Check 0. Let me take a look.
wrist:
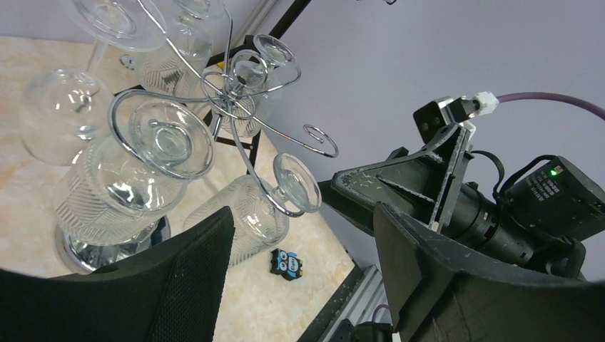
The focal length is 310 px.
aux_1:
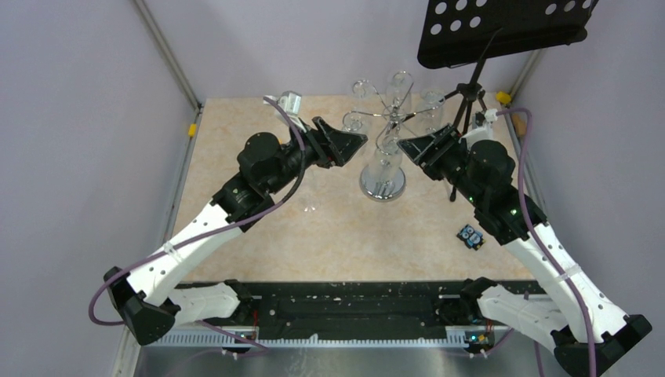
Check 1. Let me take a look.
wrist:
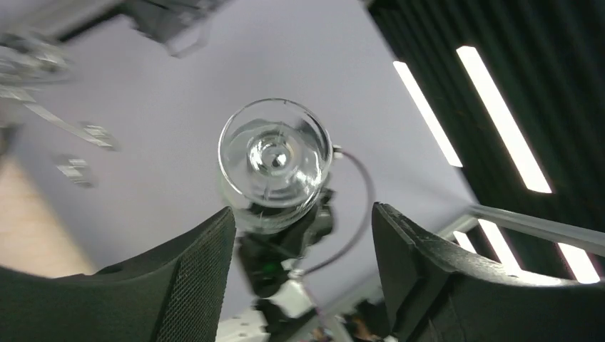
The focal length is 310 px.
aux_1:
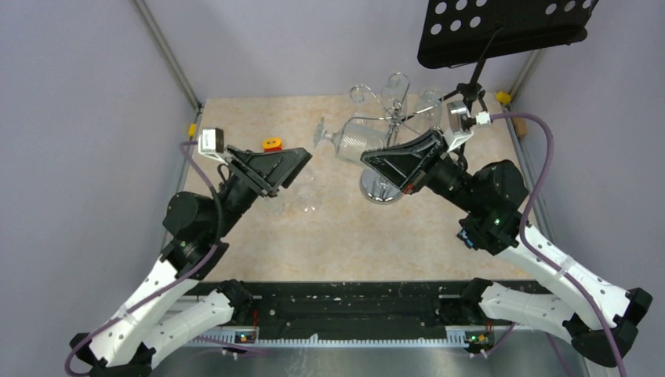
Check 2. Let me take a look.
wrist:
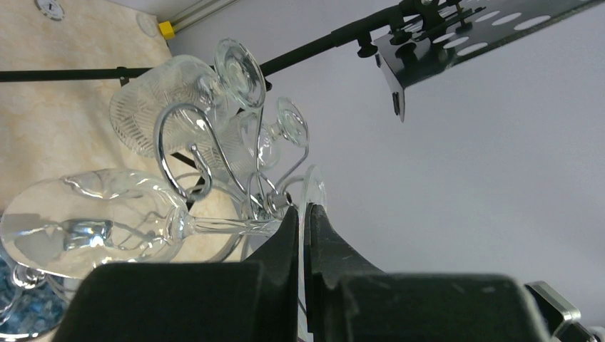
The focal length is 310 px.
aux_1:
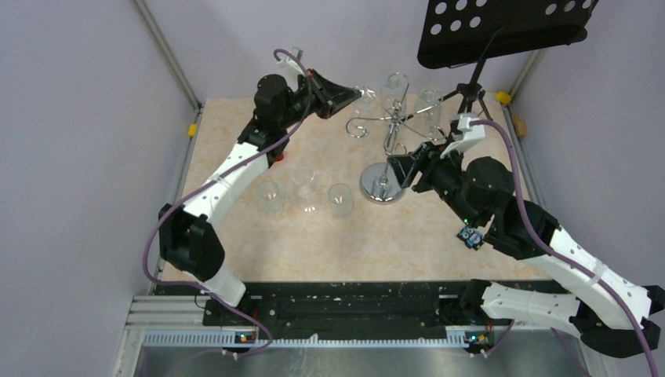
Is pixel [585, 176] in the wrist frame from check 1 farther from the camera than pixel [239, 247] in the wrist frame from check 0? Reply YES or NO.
YES
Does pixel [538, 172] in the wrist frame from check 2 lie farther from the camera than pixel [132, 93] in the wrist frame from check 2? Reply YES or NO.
YES
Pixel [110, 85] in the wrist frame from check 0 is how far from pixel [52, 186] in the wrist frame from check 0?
24.4 cm
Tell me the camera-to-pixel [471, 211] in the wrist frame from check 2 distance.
70.7 cm
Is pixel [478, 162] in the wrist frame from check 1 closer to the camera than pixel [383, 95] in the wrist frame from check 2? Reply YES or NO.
NO
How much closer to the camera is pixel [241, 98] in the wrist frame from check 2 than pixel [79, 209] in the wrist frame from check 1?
52.1 cm
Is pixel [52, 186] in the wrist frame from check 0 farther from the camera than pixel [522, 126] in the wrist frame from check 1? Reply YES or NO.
NO
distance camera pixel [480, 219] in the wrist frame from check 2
70.6 cm
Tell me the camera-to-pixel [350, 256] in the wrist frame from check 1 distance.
86.5 cm
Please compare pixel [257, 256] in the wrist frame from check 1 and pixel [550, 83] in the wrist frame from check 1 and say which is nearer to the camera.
Pixel [257, 256] in the wrist frame from check 1
